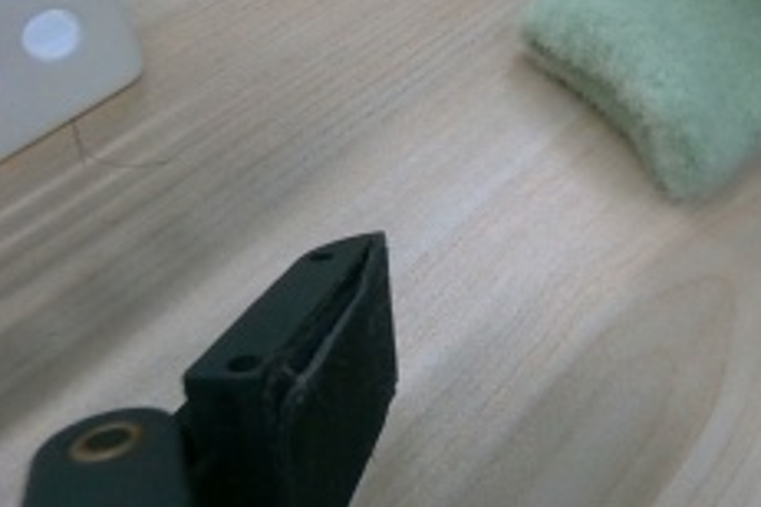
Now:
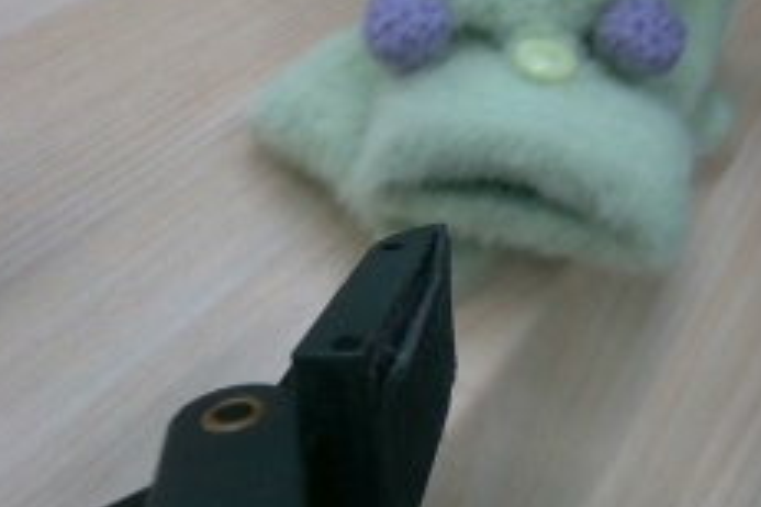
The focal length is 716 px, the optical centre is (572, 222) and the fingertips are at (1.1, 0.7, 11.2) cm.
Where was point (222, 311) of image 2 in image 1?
[502, 197]
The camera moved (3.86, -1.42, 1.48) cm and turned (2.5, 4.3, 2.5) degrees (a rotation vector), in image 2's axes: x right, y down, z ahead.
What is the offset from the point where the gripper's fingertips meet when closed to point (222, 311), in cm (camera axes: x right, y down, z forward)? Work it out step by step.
Match in image 1: (502, 197)
Lens distortion: small
With the camera's turn undone = (502, 197) rotated by (-2.5, -4.3, -2.5) degrees = (447, 232)
Shift in x = 447 - 222 = 225 px
Pixels from centre = 447 - 572 = -125 px
Depth = (focal length * move right - pixels from centre * move ahead) / shift = (716 * 3.86 - (-125) * 1.48) / 225 = (2763.76 - (-185)) / 225 = 2948.76 / 225 = 13.1 cm
Right of the camera = (x - centre x) * depth / focal length = (222 - 572) * 13.1 / 716 = -6.4 cm
Down from the camera = (y - centre y) * depth / focal length = (311 - 222) * 13.1 / 716 = 1.6 cm
From the fingertips = (right, down, depth) - fingertips = (-6.4, 1.6, 13.1) - (1.1, 0.7, 11.2) = (-7.5, 0.9, 1.9) cm
Is that point where the fingertips would close? no
